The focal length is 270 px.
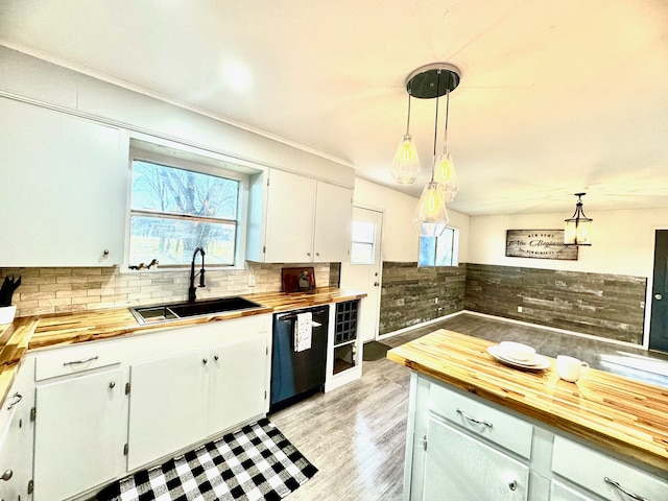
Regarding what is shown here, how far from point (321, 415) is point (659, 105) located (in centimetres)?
314

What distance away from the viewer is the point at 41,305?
1670 mm

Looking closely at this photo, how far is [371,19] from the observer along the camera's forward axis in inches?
44.1

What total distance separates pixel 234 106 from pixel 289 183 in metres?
0.80

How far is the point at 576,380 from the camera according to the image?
1.22m

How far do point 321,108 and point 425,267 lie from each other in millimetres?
3905

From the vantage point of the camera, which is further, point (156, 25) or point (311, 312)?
point (311, 312)

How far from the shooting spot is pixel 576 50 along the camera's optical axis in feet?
4.00

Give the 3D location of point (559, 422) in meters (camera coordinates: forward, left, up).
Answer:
(0.94, -0.79, -0.60)

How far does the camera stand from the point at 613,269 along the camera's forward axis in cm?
473

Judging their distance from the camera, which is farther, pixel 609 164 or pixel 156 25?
pixel 609 164

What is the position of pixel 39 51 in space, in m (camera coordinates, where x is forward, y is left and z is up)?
(1.44, 1.57, 1.06)

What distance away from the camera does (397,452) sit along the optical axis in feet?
6.40

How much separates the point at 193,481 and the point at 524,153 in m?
3.58

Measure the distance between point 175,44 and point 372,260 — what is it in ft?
10.7

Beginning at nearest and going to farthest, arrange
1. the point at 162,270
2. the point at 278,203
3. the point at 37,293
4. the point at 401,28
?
the point at 401,28, the point at 37,293, the point at 162,270, the point at 278,203

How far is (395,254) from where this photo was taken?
14.4 ft

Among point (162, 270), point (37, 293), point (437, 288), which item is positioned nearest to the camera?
point (37, 293)

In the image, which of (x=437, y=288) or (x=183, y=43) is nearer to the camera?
(x=183, y=43)

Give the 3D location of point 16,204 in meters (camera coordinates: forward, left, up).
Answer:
(1.43, 1.68, 0.25)

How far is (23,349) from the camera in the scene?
1218mm

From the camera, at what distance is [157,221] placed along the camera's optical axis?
7.11ft

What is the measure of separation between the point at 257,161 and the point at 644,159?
3.47m
